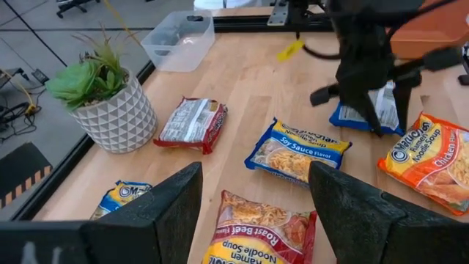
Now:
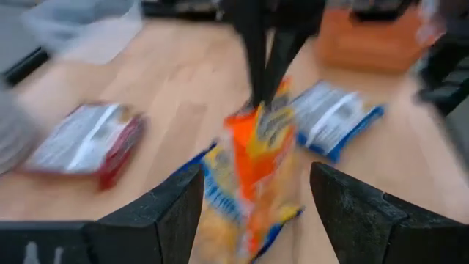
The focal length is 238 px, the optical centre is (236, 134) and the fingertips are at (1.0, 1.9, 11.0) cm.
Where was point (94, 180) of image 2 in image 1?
[199, 147]
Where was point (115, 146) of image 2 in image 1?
[211, 125]
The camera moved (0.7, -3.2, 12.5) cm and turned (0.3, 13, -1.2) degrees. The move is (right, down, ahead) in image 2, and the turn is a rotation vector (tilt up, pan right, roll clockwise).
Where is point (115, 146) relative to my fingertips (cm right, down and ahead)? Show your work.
In image 1: (211, 125)
Lens distortion: small
Corrected for the turn = (211, 125) rotated by (-0.3, -13, 1.2) degrees = (154, 125)
Parallax in x = 154 - 115 = 39 px
Pixels from centre = 154 - 236 = -82 px
Depth = (focal length · move right - pixels from centre · move ahead) / parallax = (238 · 0.7 - (-82) · 12.5) / 39 = (166.6 - (-1025)) / 39 = 1191.6 / 39 = 30.6 cm
Right of the camera = (x - centre x) · depth / focal length = (115 - 236) · 30.6 / 238 = -15.6 cm
Down from the camera = (y - centre y) · depth / focal length = (146 - 134) · 30.6 / 238 = 1.5 cm
Offset = (right, down, depth) - fingertips = (-15.6, 1.5, 30.6) - (1.0, 1.9, 11.0) = (-16.6, -0.4, 19.6) cm
Between the fingers? no
